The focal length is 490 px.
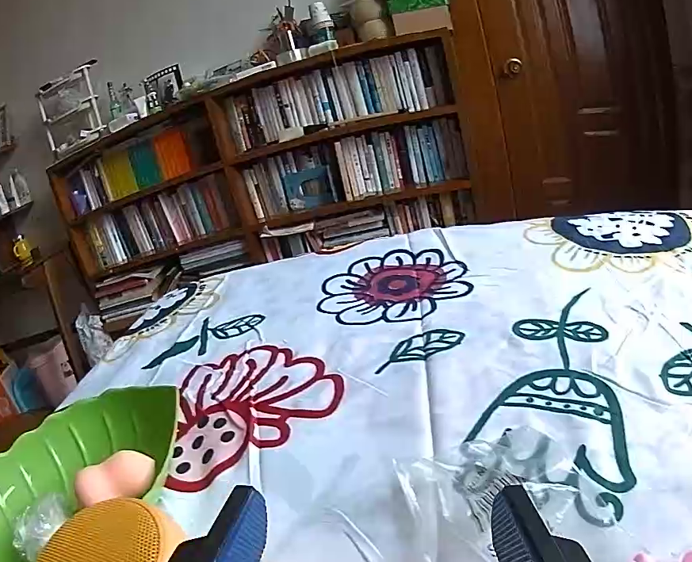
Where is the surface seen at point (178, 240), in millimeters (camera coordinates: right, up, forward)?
(-651, 173, 1833)

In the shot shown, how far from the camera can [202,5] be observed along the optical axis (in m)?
1.608

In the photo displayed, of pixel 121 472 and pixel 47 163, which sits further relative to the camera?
pixel 47 163

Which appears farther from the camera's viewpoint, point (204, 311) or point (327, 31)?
point (327, 31)

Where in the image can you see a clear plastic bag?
(483, 475)

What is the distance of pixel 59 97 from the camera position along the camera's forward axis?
1643 millimetres

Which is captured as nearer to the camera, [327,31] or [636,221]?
[636,221]

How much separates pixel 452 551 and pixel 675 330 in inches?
9.14

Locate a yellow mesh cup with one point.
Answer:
(102, 555)

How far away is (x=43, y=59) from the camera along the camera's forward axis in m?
1.751

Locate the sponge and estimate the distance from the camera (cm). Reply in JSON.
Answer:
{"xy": [118, 472], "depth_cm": 26.2}

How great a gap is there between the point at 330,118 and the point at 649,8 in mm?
1273

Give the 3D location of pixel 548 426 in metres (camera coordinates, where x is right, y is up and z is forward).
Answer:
(0.114, -0.079, 0.248)

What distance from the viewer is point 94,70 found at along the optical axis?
1737 millimetres

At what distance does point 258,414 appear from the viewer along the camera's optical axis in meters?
0.327

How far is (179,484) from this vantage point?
279 mm

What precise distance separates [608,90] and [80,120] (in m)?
2.034

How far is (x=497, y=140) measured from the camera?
164.9 cm

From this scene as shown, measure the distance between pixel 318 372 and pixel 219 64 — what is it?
1.662 m

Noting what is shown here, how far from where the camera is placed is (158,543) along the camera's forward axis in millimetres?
137
